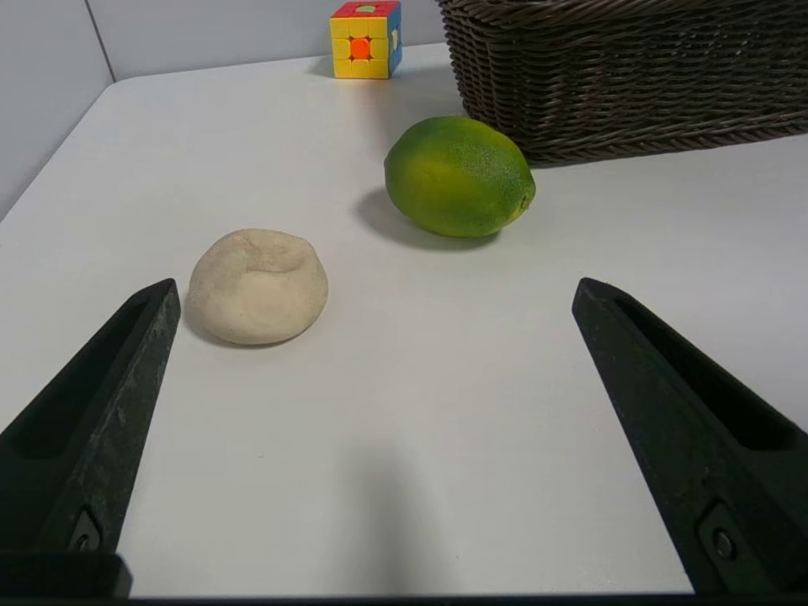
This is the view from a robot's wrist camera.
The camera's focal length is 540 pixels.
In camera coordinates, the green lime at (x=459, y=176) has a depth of 27.4 cm.
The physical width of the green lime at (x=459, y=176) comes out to 7.3 cm.
